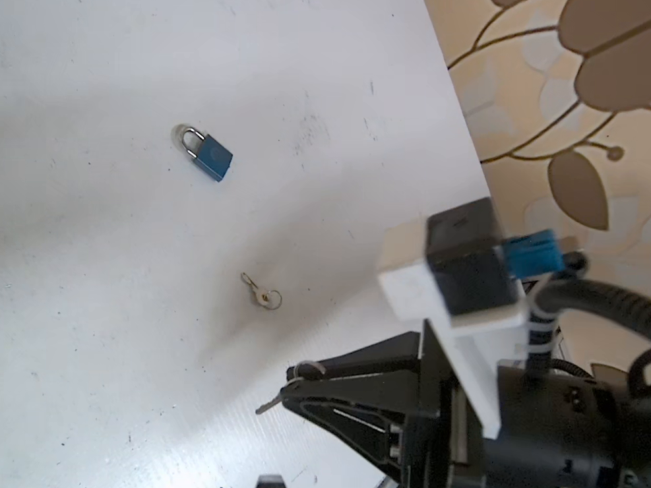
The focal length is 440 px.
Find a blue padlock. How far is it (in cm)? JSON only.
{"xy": [210, 155], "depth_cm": 32.8}
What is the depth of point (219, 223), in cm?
33.5
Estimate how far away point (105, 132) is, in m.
0.293
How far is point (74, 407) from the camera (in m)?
0.258
